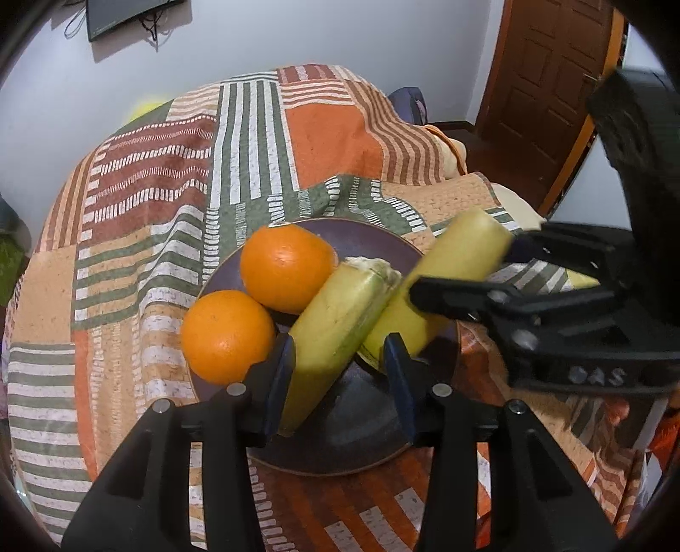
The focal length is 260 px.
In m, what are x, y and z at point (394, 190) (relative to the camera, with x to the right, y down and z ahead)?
(0.069, -0.107, 0.319)

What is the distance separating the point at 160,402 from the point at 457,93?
7.028 ft

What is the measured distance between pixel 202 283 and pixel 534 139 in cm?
203.9

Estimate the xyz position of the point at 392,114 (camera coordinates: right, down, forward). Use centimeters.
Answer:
(10.0, -31.0, 43.2)

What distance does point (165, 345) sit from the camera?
0.148 meters

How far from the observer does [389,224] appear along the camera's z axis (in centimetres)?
23.9

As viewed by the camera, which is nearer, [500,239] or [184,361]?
[500,239]

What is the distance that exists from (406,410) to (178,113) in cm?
45.4

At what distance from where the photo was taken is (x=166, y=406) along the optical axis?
6.2 centimetres

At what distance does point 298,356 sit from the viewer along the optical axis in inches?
4.87

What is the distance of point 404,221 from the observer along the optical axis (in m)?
0.239

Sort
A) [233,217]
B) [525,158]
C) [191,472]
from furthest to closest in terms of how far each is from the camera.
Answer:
[525,158], [233,217], [191,472]

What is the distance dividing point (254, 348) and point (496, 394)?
0.549 ft

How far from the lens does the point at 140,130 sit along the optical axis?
253 mm

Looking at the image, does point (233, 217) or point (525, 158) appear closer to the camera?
point (233, 217)

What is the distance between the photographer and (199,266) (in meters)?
0.212

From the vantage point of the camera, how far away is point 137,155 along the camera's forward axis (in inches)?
9.22

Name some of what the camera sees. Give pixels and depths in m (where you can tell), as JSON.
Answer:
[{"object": "wooden door", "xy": [548, 81]}, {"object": "dark purple plate", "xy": [374, 242], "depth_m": 0.211}]
